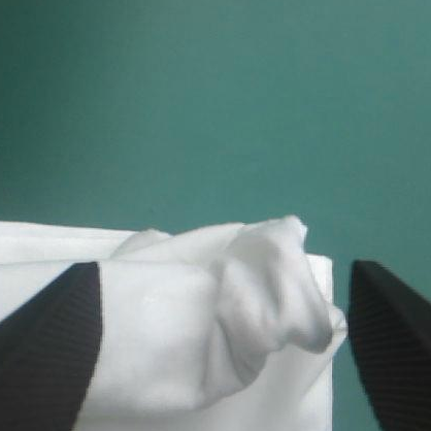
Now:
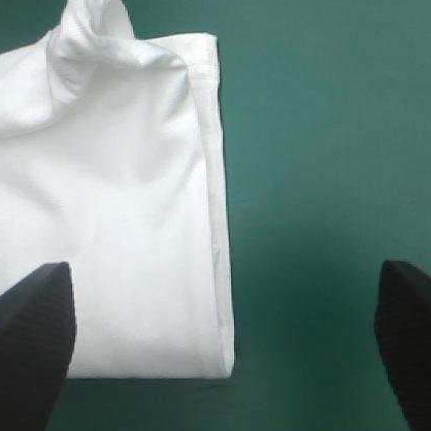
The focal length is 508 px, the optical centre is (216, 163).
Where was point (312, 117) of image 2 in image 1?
hidden
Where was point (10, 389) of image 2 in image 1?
on the gripper
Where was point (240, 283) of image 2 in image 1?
out of view
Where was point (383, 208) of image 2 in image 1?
out of view
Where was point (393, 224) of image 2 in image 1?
out of view
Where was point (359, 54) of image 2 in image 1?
out of view
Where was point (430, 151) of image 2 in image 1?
out of view
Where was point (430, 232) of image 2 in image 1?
out of view
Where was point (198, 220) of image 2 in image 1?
out of view
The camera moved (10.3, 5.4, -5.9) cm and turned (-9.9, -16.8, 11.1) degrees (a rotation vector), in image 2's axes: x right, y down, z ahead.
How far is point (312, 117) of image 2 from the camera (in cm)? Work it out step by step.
Match in image 1: hidden, so can't triangulate
Depth: about 23.8 cm
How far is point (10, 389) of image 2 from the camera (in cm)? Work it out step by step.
Match in image 1: it moves with the camera, so can't triangulate
Depth: about 9.0 cm
